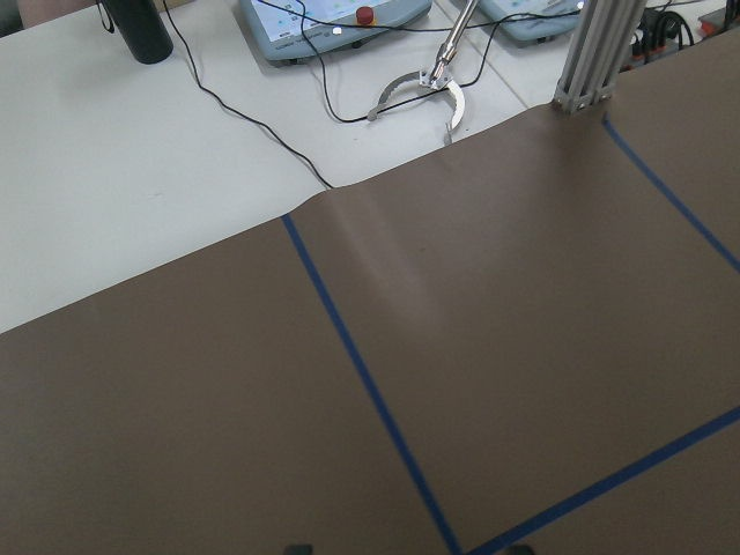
Does the point at (312, 420) lie farther from the camera than the point at (695, 79)? (yes/no) no
Quick one: depth of the point at (280, 335)? Reply in plain English. 555 mm.
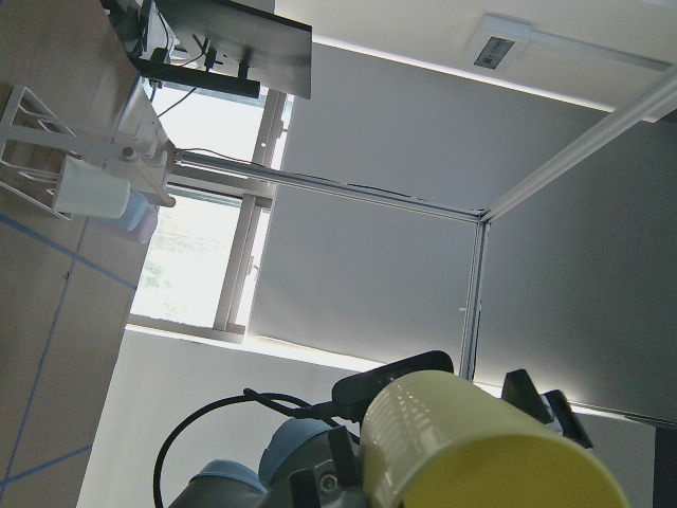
Quick one: depth of the point at (270, 17)? Reply in plain English. 914 mm.
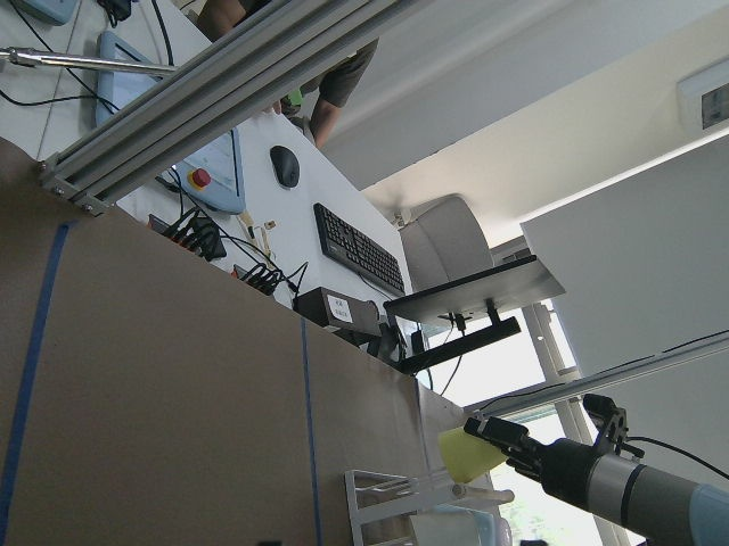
Quick one: depth of the point at (499, 109)? Reply in plain English. 2215 mm.
